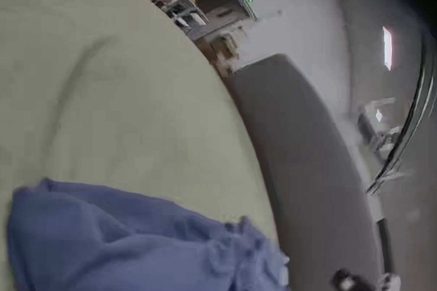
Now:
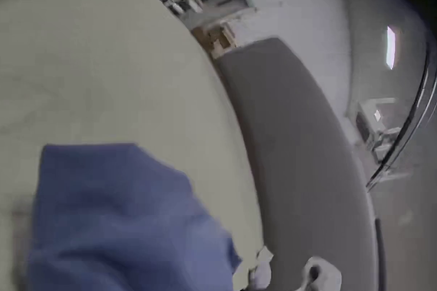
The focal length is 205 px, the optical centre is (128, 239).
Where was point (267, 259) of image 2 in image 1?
[284, 262]
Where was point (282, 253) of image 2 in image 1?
[295, 256]
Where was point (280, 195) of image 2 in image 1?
[291, 204]
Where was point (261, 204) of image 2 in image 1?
[275, 213]
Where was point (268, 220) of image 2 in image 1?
[281, 227]
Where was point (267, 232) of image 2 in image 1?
[282, 237]
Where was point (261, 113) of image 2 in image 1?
[271, 128]
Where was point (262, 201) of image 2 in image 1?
[275, 210]
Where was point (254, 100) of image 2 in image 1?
[263, 116]
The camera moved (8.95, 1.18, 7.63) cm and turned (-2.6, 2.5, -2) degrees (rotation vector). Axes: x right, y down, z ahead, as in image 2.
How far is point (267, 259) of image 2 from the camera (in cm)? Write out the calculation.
Match in image 1: (284, 262)
Lens distortion: too large to triangulate
Depth ~ 56.8 cm
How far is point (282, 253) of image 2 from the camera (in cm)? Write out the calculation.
Match in image 1: (295, 256)
Lens distortion: too large to triangulate
Depth ~ 64.6 cm
